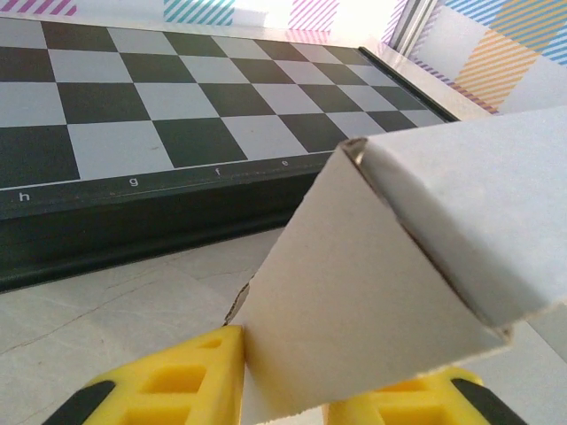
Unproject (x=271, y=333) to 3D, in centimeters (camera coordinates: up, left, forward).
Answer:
(-2.7, 0.2, 7.8)

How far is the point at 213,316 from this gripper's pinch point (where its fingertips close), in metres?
0.076

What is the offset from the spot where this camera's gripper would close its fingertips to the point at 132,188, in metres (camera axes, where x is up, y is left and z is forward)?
(0.046, 0.063, 0.055)

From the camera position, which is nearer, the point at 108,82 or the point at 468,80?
the point at 108,82

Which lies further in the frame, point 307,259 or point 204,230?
point 204,230

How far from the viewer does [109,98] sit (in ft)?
0.616

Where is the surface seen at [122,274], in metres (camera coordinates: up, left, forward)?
(-0.028, 0.073, 0.163)

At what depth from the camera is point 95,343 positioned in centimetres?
13.9

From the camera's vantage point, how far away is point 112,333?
0.143 m

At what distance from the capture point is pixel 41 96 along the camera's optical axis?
173mm

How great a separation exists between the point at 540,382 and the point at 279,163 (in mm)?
183

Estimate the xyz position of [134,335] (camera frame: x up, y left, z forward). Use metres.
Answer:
(-0.051, 0.061, 0.145)

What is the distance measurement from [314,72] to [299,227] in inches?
10.31

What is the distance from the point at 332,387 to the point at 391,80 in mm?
331

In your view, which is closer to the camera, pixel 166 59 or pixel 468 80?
pixel 166 59

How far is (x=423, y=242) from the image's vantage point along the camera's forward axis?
0.041 meters

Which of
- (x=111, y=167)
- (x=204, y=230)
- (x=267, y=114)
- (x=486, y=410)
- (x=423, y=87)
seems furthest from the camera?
(x=423, y=87)

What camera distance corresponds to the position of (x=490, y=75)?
537mm

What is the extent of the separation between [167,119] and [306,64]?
159mm

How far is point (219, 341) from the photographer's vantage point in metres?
0.081

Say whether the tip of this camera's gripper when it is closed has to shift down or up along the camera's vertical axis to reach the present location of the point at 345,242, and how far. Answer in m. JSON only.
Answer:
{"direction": "up", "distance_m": 0.031}

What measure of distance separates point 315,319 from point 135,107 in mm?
170

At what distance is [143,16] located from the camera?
0.376m

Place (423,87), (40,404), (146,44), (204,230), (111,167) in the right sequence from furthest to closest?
(423,87), (146,44), (204,230), (111,167), (40,404)

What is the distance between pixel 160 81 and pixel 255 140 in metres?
0.074

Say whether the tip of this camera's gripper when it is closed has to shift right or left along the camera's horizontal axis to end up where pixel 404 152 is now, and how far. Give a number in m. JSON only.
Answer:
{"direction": "right", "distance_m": 0.016}

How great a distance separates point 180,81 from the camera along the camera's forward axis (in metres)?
0.222
